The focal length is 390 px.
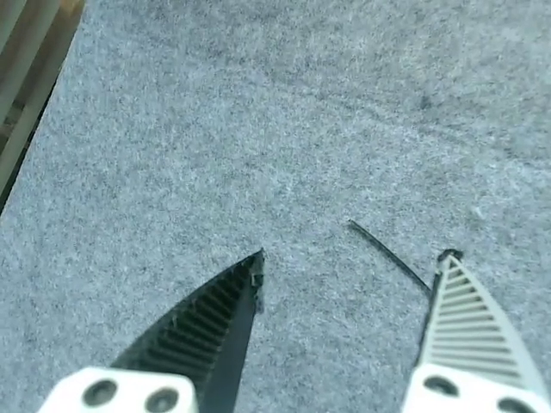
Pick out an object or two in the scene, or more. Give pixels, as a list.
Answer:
- black zip tie (387, 253)

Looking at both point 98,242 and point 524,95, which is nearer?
point 524,95

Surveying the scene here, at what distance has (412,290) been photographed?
17.8 cm

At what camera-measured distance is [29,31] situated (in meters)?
0.30

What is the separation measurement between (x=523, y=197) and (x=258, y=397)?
0.16 meters

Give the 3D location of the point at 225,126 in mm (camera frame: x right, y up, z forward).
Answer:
(-29, 47, 232)

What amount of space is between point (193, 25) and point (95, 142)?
0.10 metres

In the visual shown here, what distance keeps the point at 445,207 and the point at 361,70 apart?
0.271ft

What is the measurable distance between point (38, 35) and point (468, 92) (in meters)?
0.32

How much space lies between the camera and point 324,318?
19.2 centimetres

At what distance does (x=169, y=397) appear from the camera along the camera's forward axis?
76 millimetres

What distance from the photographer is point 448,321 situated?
0.09 meters

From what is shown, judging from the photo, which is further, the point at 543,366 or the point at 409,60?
the point at 409,60

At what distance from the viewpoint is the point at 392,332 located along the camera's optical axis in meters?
0.18

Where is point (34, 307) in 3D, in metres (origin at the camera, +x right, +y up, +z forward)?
(-0.170, -0.072, 0.275)

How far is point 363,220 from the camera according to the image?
191 mm

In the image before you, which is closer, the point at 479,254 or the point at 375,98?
the point at 479,254

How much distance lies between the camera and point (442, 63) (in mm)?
187
